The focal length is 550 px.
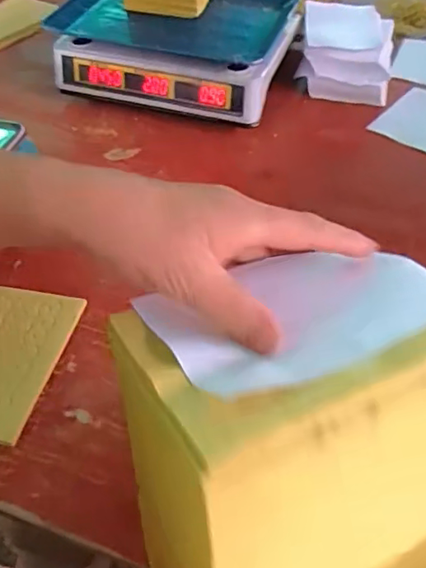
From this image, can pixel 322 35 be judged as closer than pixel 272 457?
No

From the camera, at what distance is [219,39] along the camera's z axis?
755 mm

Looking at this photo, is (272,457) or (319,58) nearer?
(272,457)

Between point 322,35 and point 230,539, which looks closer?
point 230,539

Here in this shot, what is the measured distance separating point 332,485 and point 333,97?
692 millimetres

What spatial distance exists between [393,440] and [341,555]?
67 mm

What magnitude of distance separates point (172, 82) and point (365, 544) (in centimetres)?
64.2

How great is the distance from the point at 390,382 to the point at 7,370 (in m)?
0.399

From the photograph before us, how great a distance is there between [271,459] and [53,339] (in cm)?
37.6

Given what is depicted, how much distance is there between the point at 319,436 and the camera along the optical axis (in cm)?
21.9

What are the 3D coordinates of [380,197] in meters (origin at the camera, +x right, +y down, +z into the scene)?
(0.213, -0.111, 0.680)

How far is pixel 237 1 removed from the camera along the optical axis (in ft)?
2.662

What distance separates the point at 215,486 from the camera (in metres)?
0.209

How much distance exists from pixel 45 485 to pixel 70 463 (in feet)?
0.080

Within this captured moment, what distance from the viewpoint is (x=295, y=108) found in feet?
2.629

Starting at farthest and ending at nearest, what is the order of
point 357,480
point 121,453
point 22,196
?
point 121,453 → point 22,196 → point 357,480

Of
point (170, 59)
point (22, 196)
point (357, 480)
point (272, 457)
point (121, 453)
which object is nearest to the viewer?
point (272, 457)

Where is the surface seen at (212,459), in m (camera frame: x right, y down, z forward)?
(0.000, 0.064, 0.206)

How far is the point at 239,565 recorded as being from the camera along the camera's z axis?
0.767ft

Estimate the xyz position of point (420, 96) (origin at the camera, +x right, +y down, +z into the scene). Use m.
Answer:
(0.321, -0.289, 0.815)

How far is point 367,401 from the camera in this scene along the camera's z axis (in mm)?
226

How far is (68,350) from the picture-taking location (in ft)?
1.778

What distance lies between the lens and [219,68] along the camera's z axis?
2.351 ft
